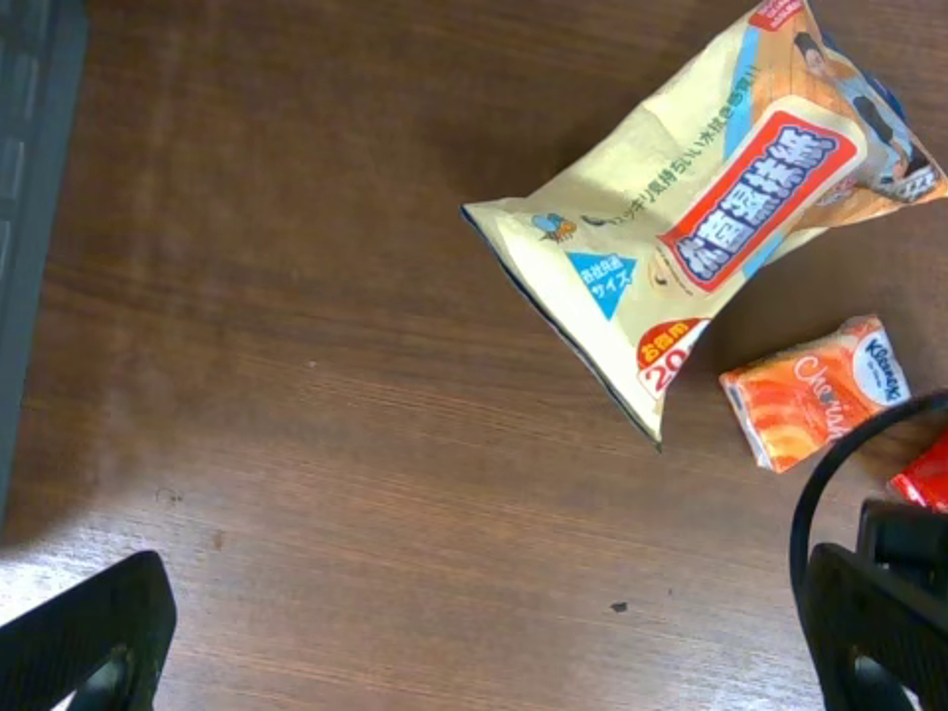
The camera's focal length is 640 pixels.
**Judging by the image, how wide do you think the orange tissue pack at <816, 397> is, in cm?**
Probably around 4.5 centimeters.

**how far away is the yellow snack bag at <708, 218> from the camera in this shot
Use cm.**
Roughly 28.6 centimeters.

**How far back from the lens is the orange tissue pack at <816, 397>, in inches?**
About 11.7 inches from the camera.

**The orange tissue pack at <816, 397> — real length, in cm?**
I'd guess 7.6 centimeters.

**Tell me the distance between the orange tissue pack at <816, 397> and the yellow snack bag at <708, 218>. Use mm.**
Around 99 millimeters.

